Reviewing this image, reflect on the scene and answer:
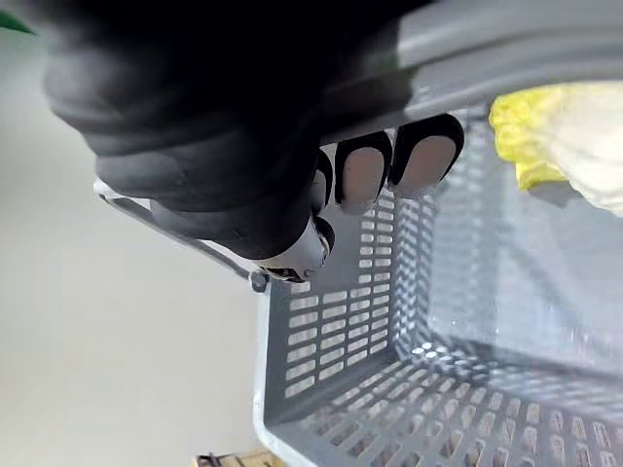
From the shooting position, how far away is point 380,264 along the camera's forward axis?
1.108ft

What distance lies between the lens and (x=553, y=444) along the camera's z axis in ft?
0.661

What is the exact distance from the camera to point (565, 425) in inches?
8.59

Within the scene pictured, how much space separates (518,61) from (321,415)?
27.1 centimetres

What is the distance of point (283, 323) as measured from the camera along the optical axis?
0.826ft

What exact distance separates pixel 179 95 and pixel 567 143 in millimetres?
246

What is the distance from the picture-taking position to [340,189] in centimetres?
10.9

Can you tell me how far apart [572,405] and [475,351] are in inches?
3.12

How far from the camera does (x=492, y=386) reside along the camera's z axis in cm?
27.3

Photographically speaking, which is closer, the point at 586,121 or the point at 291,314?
the point at 586,121

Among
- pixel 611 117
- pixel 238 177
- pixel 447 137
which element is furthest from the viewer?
pixel 611 117

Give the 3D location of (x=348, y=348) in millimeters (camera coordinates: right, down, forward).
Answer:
(47, 110, 307)

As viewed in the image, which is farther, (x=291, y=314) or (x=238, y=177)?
(x=291, y=314)

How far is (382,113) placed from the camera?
0.071 meters

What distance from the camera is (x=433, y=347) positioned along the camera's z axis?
31.9cm

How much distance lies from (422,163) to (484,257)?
246mm

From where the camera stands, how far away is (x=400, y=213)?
0.354 m

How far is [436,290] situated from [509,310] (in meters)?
0.068

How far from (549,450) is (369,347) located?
0.533ft

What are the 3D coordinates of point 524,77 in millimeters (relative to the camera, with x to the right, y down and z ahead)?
(44, -33, 58)

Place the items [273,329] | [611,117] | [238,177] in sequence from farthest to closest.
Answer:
[273,329] > [611,117] > [238,177]

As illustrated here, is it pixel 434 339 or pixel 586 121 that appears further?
pixel 434 339

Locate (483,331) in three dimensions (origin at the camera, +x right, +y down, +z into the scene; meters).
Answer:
(0.178, 0.087, 0.290)
